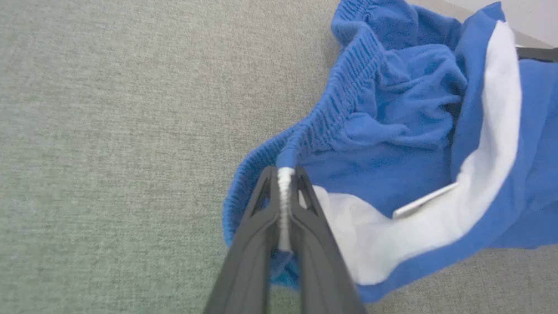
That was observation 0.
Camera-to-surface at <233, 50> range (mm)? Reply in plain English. The camera sees the surface at <233, 50> at a depth of 173 millimeters.
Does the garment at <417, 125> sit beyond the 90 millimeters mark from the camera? Yes.
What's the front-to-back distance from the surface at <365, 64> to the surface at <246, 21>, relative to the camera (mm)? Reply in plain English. Subtracting the depth of the surface at <365, 64> from that of the surface at <246, 21> gives 62 millimeters.
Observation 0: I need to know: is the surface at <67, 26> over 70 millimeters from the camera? Yes.
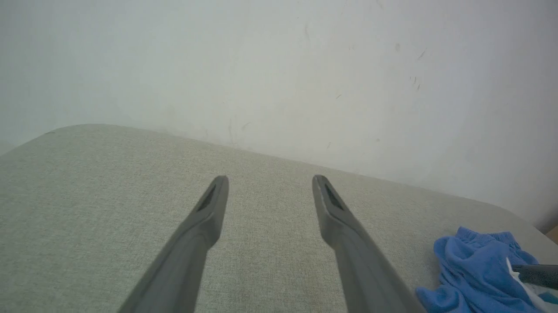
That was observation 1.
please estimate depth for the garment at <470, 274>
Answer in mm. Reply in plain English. The garment at <470, 274> has a depth from the camera of 214 millimeters.
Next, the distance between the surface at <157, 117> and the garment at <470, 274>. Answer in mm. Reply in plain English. The 3D distance between the surface at <157, 117> and the garment at <470, 274> comes to 643 millimeters.
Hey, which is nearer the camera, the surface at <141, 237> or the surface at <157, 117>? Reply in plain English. Looking at the surface at <141, 237> and the surface at <157, 117>, the camera sits closer to the surface at <141, 237>.
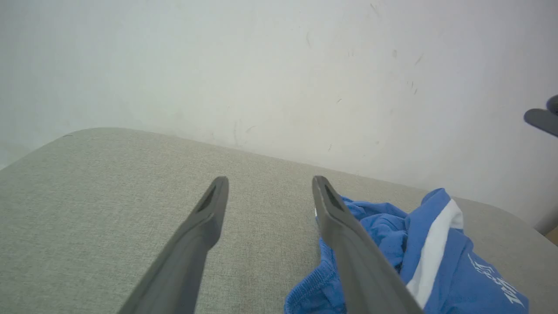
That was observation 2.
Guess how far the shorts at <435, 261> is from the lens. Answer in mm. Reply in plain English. In camera coordinates, the shorts at <435, 261> have a depth of 184 millimeters.
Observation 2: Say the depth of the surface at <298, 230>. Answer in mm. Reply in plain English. Measured from the camera, the surface at <298, 230> is 271 millimeters away.
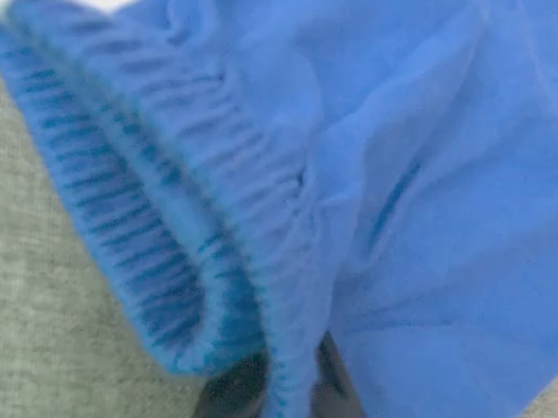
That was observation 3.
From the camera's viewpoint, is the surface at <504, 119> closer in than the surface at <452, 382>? No.
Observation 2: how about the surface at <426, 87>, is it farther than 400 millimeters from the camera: Yes.
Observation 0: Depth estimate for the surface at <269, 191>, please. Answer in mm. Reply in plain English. The camera is separated from the surface at <269, 191> by 91 millimeters.
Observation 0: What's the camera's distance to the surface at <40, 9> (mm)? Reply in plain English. The z-distance from the camera to the surface at <40, 9> is 153 millimeters.
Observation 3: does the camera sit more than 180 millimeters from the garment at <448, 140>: No.
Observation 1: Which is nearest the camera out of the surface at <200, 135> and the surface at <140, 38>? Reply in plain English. Measured from the camera, the closer of the surface at <200, 135> and the surface at <140, 38> is the surface at <140, 38>.
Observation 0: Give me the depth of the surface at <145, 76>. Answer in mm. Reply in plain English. Measured from the camera, the surface at <145, 76> is 148 millimeters away.
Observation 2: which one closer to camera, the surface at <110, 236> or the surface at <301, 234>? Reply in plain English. Measured from the camera, the closer of the surface at <110, 236> and the surface at <301, 234> is the surface at <110, 236>.
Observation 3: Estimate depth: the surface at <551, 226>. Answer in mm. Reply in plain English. Measured from the camera, the surface at <551, 226> is 124 millimeters away.
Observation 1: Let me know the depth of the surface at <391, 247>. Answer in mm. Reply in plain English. The distance from the camera to the surface at <391, 247> is 273 millimeters.
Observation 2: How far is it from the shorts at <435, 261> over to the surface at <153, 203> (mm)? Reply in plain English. The shorts at <435, 261> and the surface at <153, 203> are 303 millimeters apart.
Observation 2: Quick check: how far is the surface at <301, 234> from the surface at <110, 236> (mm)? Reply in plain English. Going straight from the surface at <301, 234> to the surface at <110, 236> covers 206 millimeters.
